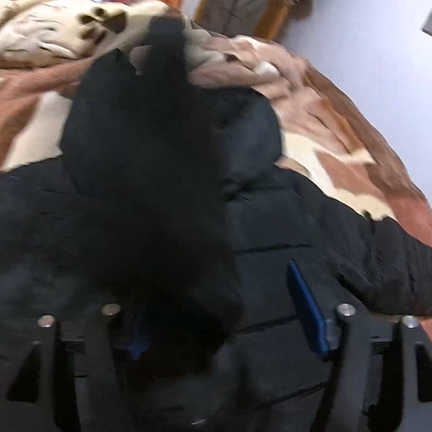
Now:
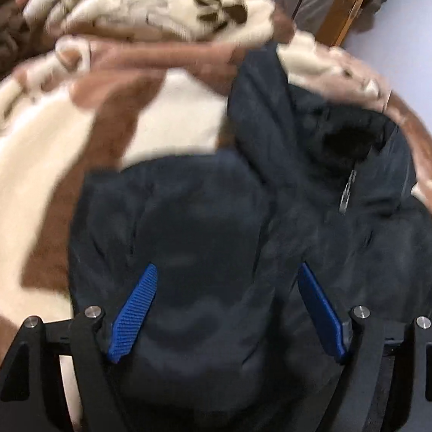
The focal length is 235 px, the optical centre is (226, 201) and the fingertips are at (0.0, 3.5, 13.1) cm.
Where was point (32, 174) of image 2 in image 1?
out of view
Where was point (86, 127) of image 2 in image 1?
out of view
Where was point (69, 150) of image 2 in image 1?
out of view
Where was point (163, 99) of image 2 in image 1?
[36, 121]
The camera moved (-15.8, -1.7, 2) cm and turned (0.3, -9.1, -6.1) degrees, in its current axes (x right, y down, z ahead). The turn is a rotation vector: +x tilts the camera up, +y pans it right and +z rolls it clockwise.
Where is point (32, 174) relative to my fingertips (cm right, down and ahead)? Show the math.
Same point in image 1: out of view, so can't triangulate
Estimated depth: about 18.1 cm
Right of the camera: about -20.1 cm
Down from the camera: about -2.8 cm
From the fingertips = (right, down, depth) - fingertips = (-20.1, -2.8, 18.1) - (0.0, 3.5, 13.1) = (-20.1, -6.3, 5.0) cm
Between the fingers? no
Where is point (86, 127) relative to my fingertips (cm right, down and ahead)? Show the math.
Same point in image 1: out of view, so can't triangulate
Estimated depth: about 23.3 cm
Right of the camera: about -16.7 cm
Down from the camera: about -8.7 cm
From the fingertips = (right, down, depth) - fingertips = (-16.7, -8.7, 23.3) - (0.0, 3.5, 13.1) = (-16.7, -12.2, 10.2) cm
Between the fingers? no
